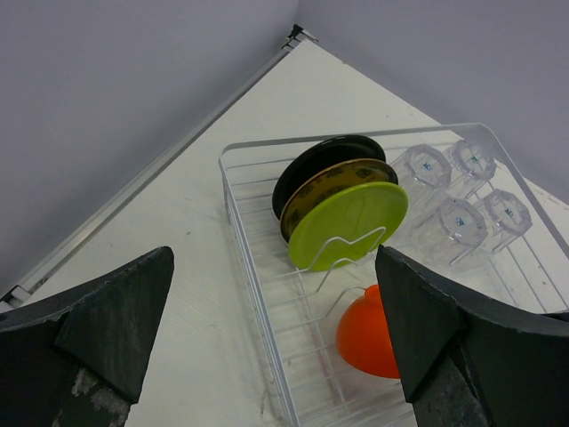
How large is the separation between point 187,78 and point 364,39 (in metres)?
0.377

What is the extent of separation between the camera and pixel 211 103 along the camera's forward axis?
1.831 feet

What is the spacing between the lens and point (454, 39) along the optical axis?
587 millimetres

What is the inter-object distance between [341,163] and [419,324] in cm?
26.3

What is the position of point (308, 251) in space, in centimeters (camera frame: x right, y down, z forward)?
(2.1, 3.9, 38.7)

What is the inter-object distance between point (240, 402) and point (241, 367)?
33mm

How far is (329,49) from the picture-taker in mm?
710

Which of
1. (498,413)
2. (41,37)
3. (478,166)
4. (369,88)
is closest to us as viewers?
(498,413)

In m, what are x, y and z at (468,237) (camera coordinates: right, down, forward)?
(0.206, 0.024, 0.398)

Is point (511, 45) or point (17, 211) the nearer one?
point (17, 211)

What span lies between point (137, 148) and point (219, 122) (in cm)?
12.5

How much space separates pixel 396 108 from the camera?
0.649 m

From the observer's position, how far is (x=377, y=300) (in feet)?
1.102

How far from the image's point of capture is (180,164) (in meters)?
0.469

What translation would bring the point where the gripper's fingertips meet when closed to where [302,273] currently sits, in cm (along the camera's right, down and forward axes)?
(2.4, 4.8, 28.9)

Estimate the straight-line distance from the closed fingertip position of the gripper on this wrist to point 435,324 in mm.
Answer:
73

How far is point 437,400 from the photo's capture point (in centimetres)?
9.1

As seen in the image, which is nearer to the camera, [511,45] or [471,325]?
[471,325]

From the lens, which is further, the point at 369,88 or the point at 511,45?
the point at 369,88

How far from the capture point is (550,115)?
1.957 ft

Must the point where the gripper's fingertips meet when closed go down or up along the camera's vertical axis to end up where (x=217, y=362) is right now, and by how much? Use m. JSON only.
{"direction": "down", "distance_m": 0.130}

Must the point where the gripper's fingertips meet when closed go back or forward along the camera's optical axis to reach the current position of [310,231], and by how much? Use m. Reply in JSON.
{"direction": "forward", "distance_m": 0.213}

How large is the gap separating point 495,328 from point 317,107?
0.567 m

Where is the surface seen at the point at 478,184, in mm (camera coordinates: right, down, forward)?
(250, -42, 456)

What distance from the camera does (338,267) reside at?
0.453 metres

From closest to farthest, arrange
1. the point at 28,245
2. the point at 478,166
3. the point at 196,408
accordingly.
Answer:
the point at 196,408 < the point at 28,245 < the point at 478,166

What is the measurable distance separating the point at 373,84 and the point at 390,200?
1.233ft
